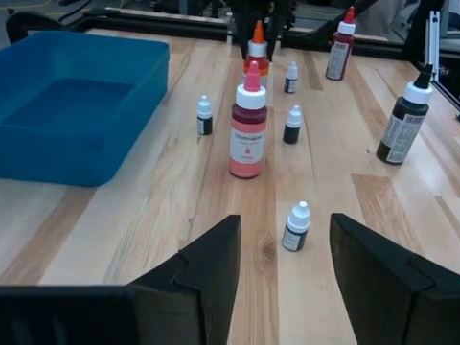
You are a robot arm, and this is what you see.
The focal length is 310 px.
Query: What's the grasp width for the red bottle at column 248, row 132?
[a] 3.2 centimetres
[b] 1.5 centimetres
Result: [a] 3.2 centimetres
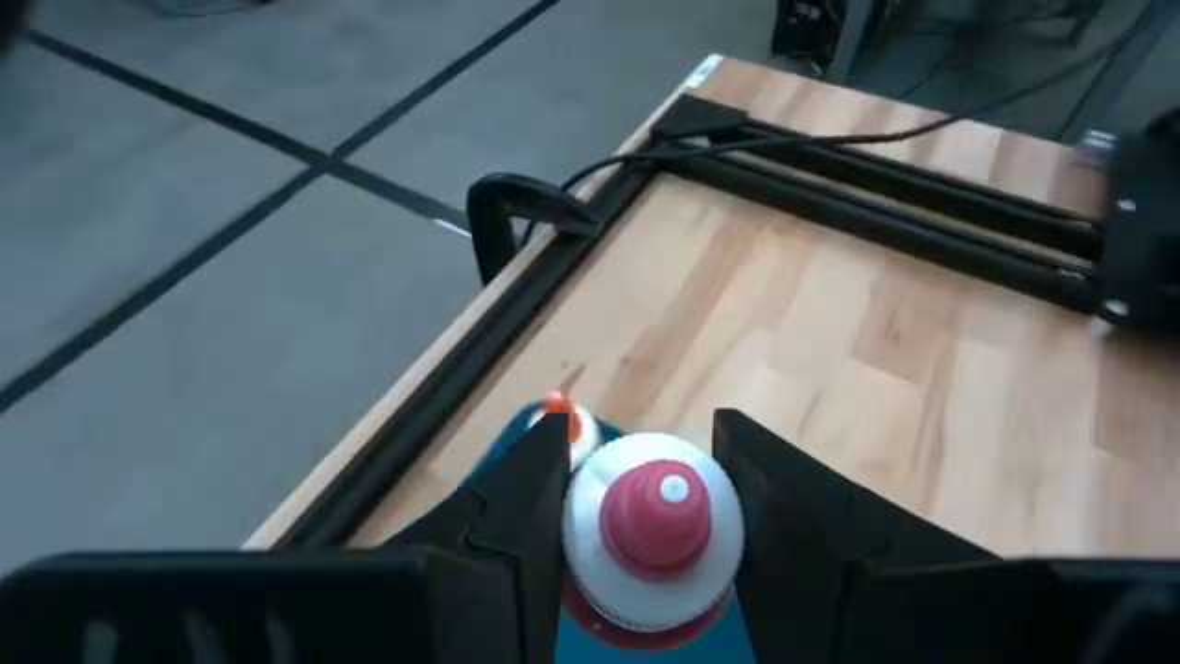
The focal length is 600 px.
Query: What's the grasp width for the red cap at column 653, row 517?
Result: 1.5 centimetres
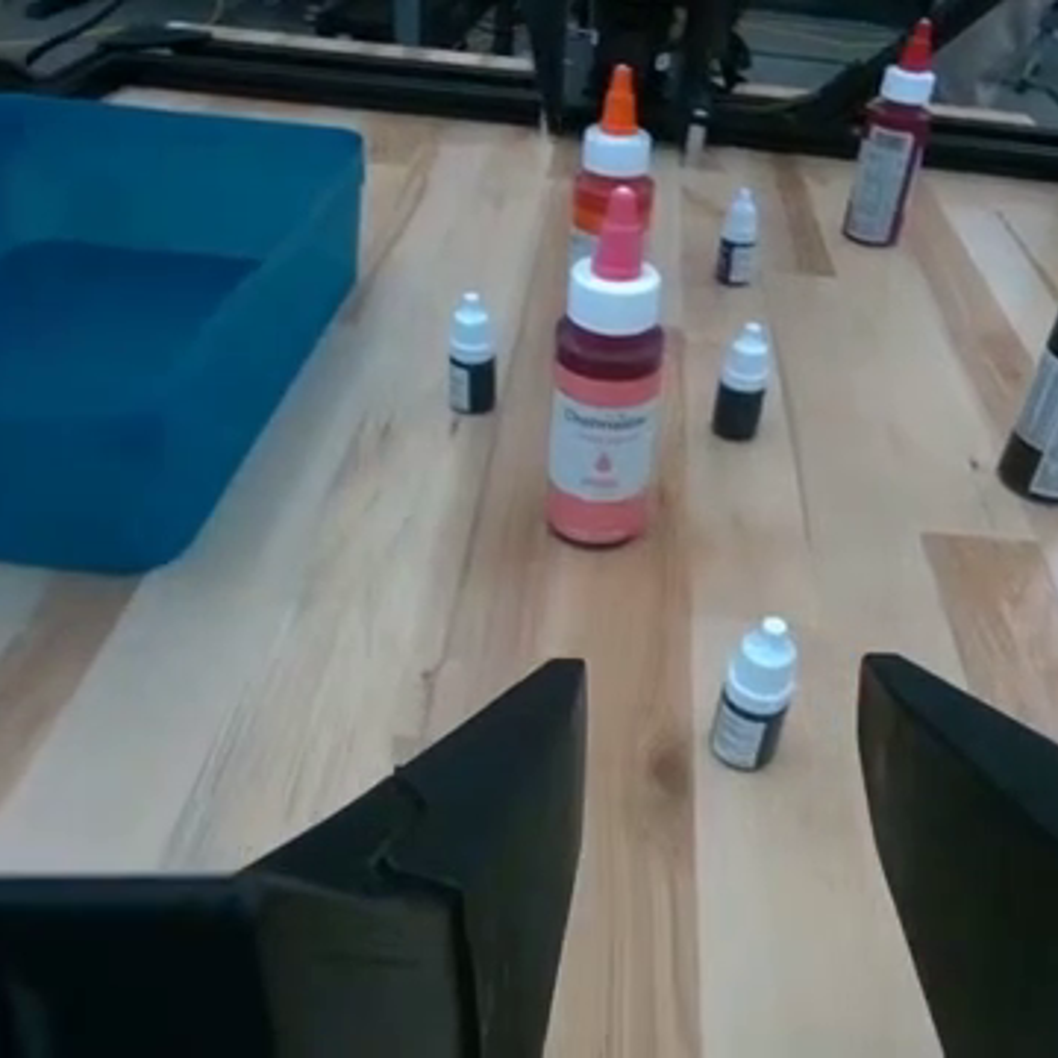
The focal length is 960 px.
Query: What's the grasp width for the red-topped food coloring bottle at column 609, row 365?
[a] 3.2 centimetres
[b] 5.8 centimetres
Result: [a] 3.2 centimetres
